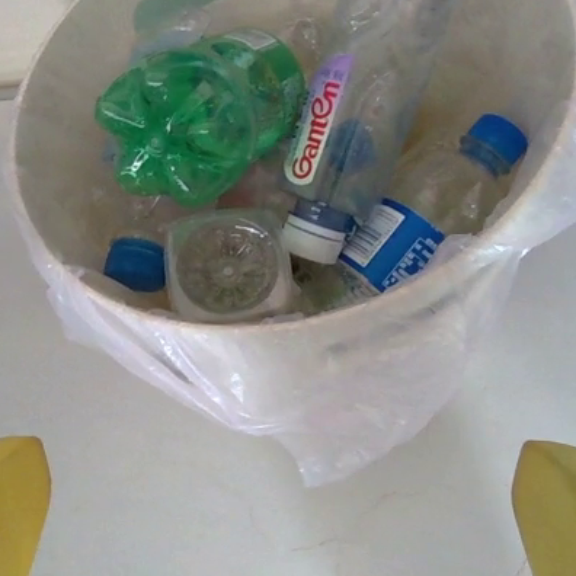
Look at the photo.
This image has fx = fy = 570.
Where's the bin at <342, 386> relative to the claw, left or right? right
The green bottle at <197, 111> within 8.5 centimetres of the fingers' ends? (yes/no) no
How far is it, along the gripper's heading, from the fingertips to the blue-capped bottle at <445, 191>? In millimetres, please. about 210 millimetres
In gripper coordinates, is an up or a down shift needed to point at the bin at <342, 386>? down
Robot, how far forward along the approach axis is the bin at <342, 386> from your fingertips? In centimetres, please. about 11.9 centimetres
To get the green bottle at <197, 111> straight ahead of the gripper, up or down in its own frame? up
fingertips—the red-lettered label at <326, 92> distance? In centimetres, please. about 21.0 centimetres
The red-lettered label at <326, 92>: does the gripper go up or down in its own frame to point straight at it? up
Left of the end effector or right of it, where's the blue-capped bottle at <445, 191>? right
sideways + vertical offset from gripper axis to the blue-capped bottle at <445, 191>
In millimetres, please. right by 85 millimetres, down by 26 millimetres
